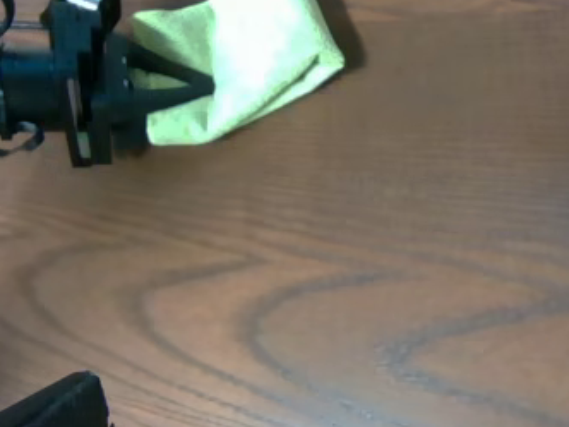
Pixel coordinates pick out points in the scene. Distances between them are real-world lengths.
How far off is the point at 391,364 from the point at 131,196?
0.787 feet

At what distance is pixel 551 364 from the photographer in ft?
0.852

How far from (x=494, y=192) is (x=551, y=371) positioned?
0.101m

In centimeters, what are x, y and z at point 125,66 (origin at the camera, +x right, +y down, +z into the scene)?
(-10.3, -9.8, 38.6)

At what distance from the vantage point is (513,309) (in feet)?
0.909

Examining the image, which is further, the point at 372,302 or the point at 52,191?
the point at 52,191

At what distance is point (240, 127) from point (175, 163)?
57 mm

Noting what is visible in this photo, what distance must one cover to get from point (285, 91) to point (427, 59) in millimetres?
99

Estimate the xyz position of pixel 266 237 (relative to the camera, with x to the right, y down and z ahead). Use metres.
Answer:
(-0.010, 0.015, 0.367)

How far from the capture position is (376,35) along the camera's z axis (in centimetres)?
38.1

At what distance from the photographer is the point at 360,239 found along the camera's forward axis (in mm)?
333

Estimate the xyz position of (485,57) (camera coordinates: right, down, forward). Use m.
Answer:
(0.126, -0.098, 0.334)

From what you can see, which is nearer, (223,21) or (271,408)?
(271,408)

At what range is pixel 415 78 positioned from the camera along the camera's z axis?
354 millimetres

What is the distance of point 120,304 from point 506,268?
26.2 cm

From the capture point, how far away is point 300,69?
37.3 centimetres

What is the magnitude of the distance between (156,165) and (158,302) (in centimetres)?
10.7

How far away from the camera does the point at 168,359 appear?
1.218ft

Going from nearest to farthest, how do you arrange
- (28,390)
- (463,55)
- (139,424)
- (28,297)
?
1. (463,55)
2. (139,424)
3. (28,390)
4. (28,297)

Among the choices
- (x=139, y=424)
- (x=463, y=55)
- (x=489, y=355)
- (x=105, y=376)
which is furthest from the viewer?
(x=105, y=376)

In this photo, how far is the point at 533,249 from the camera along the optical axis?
28.1 centimetres

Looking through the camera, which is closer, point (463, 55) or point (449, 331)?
point (449, 331)

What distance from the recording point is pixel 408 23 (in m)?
0.371
